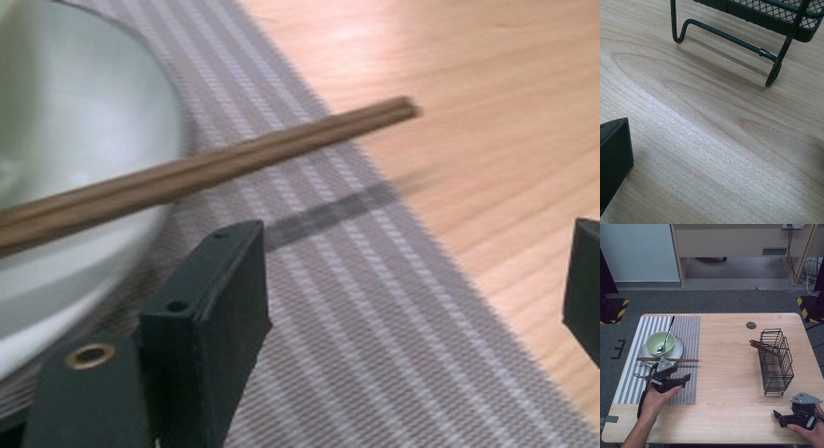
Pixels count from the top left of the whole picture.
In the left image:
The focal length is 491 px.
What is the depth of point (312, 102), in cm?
22.0
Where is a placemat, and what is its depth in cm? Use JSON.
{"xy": [384, 361], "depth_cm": 15.2}
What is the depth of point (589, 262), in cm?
9.5
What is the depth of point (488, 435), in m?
0.143
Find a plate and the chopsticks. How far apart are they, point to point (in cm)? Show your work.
Plate: at (57, 302), depth: about 14.3 cm
Chopsticks: at (145, 185), depth: about 14.0 cm
Difference in the image plane: about 4.4 cm
Depth difference = 14.3 - 14.0 = 0.3 cm
Distance = sqrt(difference in the image plane^2 + depth difference^2) = sqrt(4.4^2 + 0.3^2) = 4.4 cm
